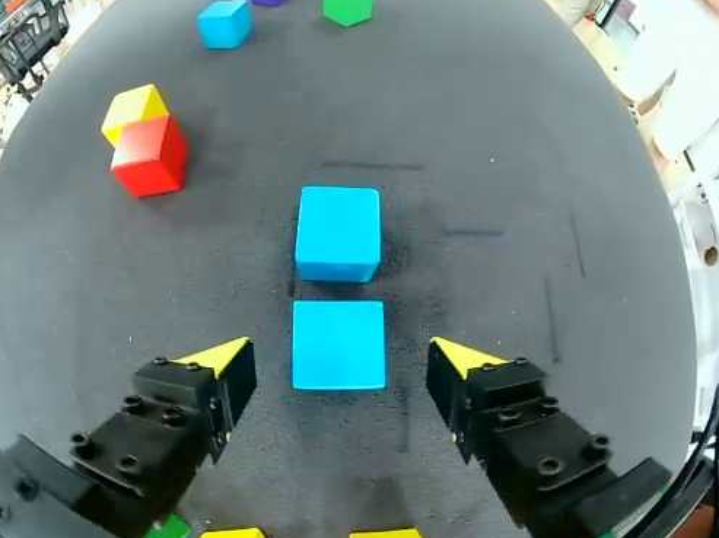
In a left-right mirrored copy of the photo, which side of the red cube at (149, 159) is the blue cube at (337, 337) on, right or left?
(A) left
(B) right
A
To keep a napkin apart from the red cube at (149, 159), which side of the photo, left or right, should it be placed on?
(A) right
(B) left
A
